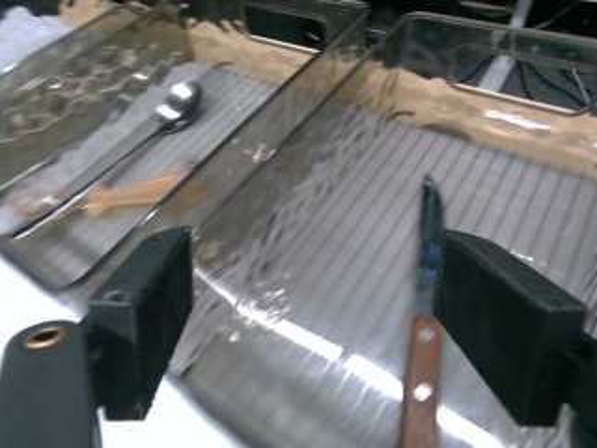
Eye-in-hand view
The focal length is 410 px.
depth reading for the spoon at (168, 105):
31.4cm
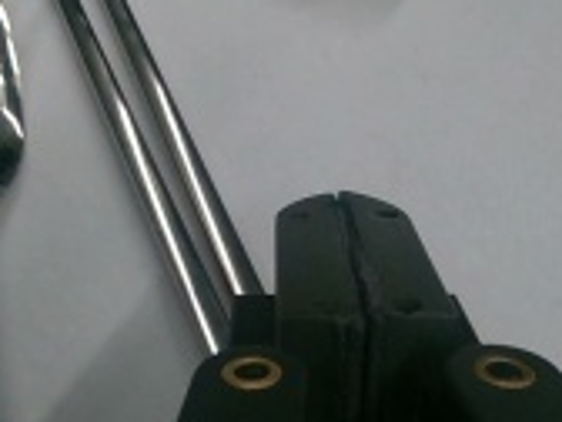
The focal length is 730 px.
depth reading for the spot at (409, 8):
18.9cm
